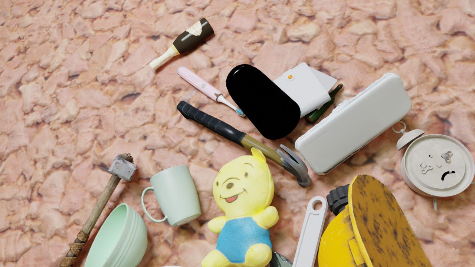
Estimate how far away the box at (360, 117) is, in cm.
59.6
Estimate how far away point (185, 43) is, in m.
0.85
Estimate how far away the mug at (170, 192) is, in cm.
67.9
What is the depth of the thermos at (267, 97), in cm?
69.6
